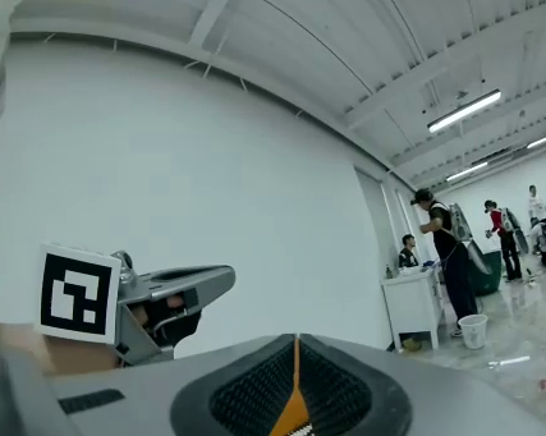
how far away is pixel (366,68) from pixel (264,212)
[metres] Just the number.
1.897
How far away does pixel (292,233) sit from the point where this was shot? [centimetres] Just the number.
131.2
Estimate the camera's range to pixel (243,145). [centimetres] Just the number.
134.5
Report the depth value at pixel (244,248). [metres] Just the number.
1.045
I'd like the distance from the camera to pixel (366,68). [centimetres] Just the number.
163.8
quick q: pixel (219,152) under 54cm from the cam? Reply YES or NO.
NO
